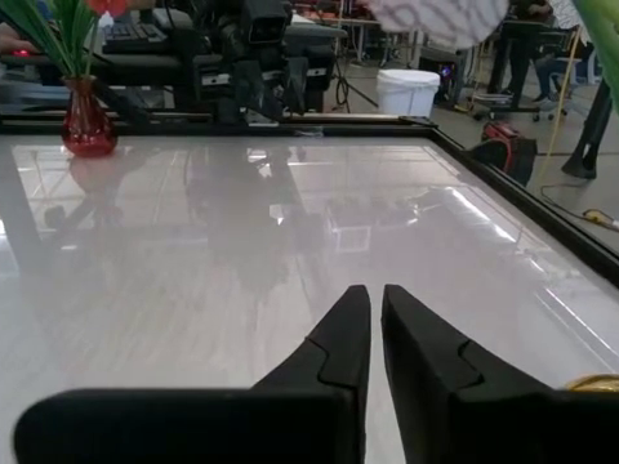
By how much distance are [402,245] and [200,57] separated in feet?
1.035

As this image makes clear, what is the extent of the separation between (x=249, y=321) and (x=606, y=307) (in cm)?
30.0

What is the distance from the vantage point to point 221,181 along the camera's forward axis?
54.2cm

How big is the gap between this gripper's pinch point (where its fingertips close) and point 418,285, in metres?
0.265

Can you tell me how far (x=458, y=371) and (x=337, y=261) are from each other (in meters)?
0.330

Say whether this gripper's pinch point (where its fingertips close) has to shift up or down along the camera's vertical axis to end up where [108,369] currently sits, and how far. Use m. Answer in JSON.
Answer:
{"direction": "down", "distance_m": 0.068}

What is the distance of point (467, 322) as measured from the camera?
317 mm

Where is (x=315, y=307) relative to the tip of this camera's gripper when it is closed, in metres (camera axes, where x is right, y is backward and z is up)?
(-0.013, -0.222, -0.041)

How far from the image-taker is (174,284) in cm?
35.0

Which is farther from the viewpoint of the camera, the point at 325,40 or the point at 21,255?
the point at 325,40

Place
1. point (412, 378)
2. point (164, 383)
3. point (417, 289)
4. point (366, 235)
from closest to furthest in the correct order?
point (412, 378) < point (164, 383) < point (417, 289) < point (366, 235)

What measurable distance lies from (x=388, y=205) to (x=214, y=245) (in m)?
0.217

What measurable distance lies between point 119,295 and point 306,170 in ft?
1.071

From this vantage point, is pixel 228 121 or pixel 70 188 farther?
pixel 228 121

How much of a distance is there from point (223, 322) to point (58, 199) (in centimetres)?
28.5

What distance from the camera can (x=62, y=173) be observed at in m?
0.541

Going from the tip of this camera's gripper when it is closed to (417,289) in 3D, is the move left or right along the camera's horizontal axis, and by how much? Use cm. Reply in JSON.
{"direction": "right", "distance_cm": 7.6}

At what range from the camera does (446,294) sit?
34.9 centimetres

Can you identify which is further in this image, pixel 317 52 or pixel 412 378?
pixel 317 52

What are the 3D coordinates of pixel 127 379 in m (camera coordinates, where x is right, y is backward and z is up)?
(-0.112, -0.261, -0.091)

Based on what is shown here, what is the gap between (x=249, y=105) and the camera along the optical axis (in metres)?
0.528

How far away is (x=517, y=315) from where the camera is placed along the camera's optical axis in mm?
326

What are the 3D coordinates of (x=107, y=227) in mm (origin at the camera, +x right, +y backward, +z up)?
(-201, -427, 4)

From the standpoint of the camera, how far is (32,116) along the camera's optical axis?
2.270 feet

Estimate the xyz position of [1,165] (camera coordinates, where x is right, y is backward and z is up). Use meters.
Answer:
(-0.390, -0.550, 0.084)

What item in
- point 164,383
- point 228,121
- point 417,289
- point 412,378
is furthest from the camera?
point 228,121

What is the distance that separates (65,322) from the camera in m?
0.304
